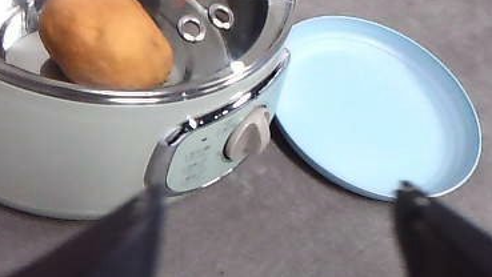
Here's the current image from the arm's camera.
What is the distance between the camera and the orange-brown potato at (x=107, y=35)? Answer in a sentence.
The z-distance from the camera to the orange-brown potato at (x=107, y=35) is 0.369 metres.
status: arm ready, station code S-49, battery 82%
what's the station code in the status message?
S-49
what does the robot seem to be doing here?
moving a potato into or out of a pot
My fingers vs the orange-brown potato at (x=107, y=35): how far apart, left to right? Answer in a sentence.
For the fingers to line up with the orange-brown potato at (x=107, y=35), the hand should shift 0.105 metres left.
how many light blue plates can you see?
there's one light blue plate.
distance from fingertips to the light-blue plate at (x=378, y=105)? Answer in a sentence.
The straight-line distance between the gripper tips and the light-blue plate at (x=378, y=105) is 0.418 metres.
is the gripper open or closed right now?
it's open.
